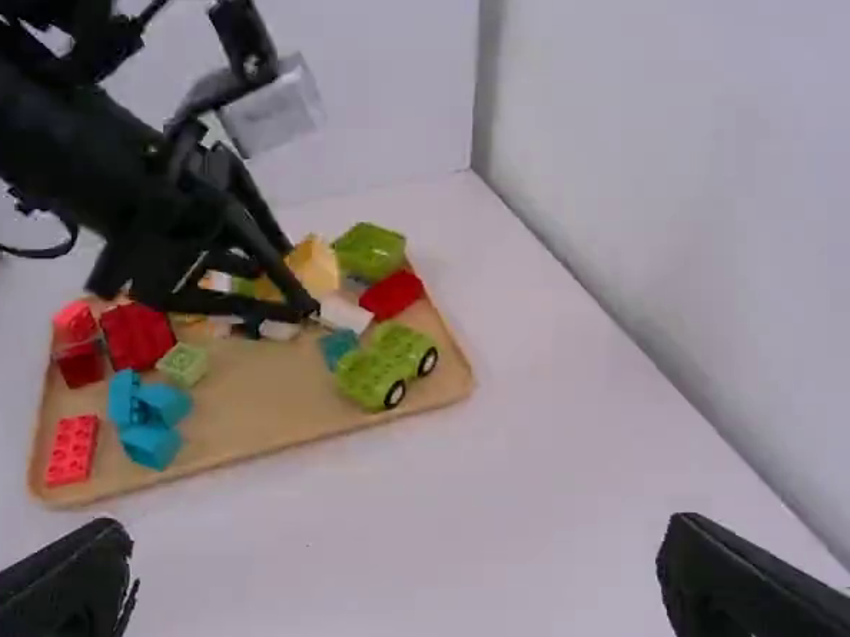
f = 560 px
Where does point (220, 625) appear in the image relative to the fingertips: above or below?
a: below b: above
a
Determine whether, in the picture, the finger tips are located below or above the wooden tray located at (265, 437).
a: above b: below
b
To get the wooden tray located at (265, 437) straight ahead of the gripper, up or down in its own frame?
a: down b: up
a
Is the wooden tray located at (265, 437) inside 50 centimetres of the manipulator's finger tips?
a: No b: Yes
b
